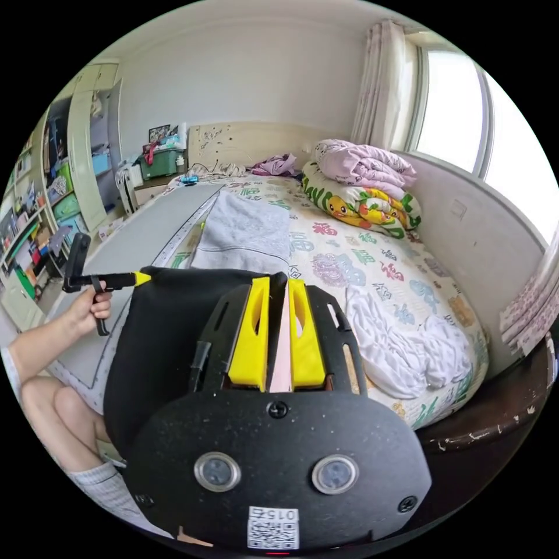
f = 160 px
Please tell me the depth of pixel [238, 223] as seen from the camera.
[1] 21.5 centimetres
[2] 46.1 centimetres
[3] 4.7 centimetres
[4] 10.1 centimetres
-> [2]
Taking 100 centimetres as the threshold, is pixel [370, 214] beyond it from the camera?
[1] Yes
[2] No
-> [2]
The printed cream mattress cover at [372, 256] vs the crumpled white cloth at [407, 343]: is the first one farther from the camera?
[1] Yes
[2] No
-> [1]
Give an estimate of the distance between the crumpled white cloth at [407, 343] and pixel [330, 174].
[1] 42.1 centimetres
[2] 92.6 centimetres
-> [2]
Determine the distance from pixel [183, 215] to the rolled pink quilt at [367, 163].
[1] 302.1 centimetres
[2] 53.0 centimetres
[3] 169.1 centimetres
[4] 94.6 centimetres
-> [4]
